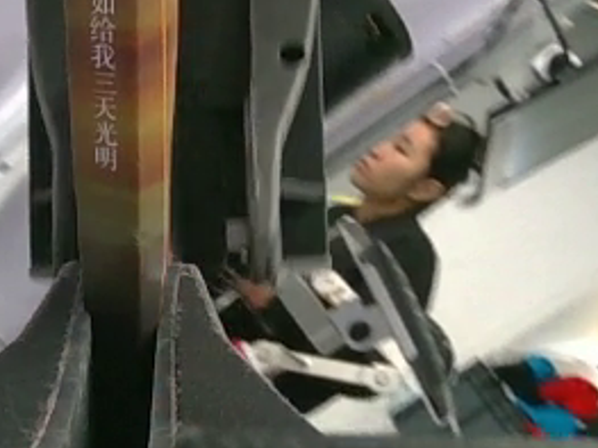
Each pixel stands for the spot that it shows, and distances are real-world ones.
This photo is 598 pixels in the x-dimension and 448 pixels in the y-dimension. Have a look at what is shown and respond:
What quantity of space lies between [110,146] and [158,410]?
1.23 inches

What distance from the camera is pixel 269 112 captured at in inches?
9.19

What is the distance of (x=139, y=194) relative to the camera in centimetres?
10.3

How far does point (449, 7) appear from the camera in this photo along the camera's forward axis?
86.2 centimetres

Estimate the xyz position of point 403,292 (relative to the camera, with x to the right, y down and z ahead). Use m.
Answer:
(0.081, 0.053, 0.734)

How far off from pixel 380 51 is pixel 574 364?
2.867 m

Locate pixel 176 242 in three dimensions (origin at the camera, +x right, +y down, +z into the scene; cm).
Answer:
(-3.8, 0.5, 27.5)

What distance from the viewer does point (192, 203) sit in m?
0.275

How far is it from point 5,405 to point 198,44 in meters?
0.206

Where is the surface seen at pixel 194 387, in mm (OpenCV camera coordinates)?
(-11, 17, 92)

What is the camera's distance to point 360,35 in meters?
0.359

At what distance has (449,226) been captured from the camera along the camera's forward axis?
11.106 ft

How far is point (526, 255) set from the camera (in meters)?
3.202

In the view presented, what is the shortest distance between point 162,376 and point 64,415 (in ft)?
0.048

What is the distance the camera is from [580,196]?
329.9cm

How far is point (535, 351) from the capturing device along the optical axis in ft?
10.279
